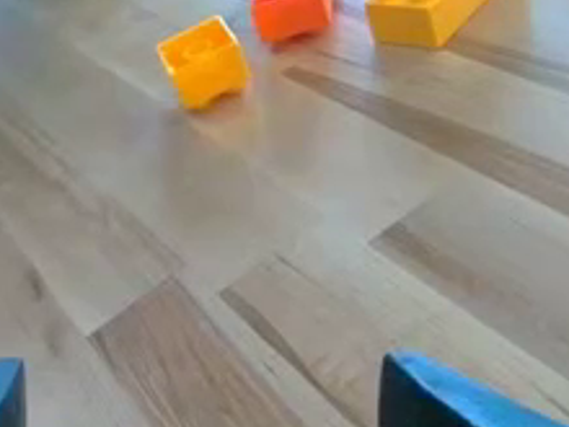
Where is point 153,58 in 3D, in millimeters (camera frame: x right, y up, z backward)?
(-67, 79, -426)

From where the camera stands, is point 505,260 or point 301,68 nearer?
point 505,260

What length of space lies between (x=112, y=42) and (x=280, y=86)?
0.132m

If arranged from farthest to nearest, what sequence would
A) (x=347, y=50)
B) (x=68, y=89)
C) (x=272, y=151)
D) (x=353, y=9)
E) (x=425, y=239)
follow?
(x=68, y=89), (x=353, y=9), (x=347, y=50), (x=272, y=151), (x=425, y=239)

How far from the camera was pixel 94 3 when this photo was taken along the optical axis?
1.663 feet

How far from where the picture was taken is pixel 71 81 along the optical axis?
0.438 metres

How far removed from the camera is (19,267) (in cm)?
33.0

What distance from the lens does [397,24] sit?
0.356m

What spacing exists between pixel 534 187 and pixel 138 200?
14.9cm

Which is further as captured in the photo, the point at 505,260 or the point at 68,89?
the point at 68,89

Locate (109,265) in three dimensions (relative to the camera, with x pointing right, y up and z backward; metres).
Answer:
(-0.067, -0.020, -0.314)

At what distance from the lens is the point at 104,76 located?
1.412ft

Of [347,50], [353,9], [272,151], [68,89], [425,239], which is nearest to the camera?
[425,239]

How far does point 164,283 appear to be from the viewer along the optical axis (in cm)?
29.8

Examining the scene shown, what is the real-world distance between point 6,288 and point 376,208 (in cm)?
14.7

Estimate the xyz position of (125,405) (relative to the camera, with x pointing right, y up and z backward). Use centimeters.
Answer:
(-5.1, -6.1, -26.0)

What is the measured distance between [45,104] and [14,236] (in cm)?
10.6

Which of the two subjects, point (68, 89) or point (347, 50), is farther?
point (68, 89)

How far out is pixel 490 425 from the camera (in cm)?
8.7

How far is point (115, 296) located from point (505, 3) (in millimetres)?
196

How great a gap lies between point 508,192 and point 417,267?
3.9cm

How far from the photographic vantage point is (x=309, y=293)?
274 mm

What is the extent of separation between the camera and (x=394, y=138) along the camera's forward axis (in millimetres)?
318
